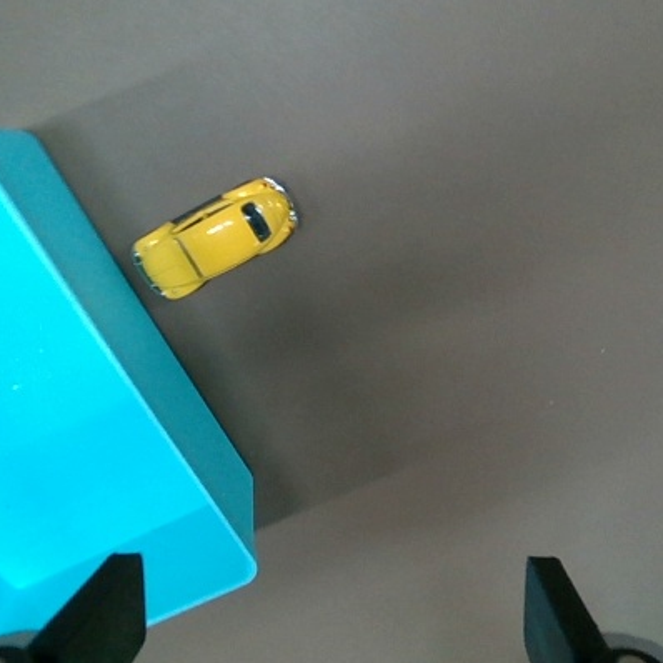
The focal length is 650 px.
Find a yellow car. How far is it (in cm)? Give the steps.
Position in the image: (245, 224)
Edges: (144, 276), (291, 198)
Span in pixels = √((291 - 144)² + (276 - 198)²) = 166 px
Real span ≈ 11.0 cm
Distance from the camera = focal length × real span / span in pixels = 650 × 11.0 / 166 = 43.1 cm
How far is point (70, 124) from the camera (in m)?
0.403
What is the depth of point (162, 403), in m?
0.396
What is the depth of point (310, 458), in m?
0.508
